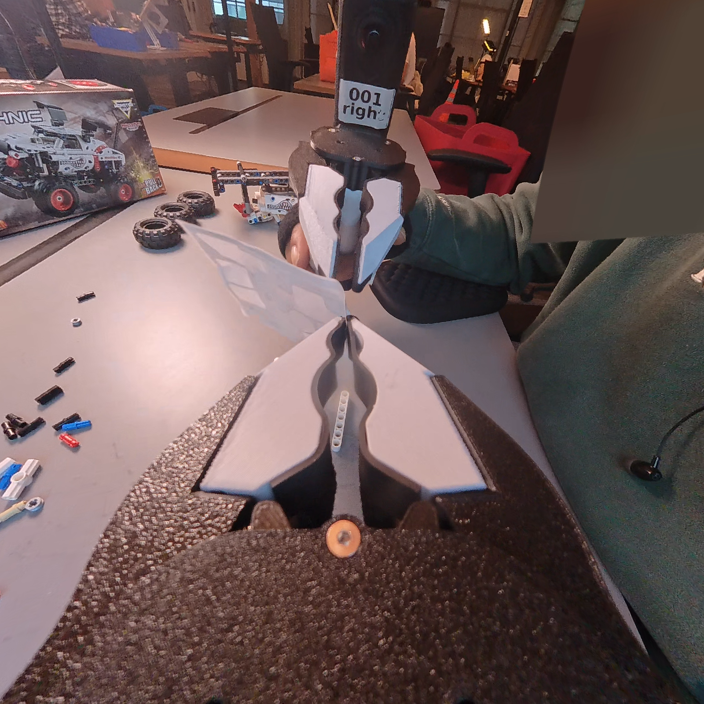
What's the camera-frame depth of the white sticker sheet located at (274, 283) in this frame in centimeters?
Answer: 14.2 cm.
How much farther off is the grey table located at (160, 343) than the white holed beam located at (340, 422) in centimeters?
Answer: 4.5 cm.
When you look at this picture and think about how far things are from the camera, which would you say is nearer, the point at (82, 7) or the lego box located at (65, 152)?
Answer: The lego box located at (65, 152).
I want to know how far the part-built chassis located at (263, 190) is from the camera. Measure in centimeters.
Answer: 47.6 cm.
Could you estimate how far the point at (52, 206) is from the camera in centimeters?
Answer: 41.1 cm.
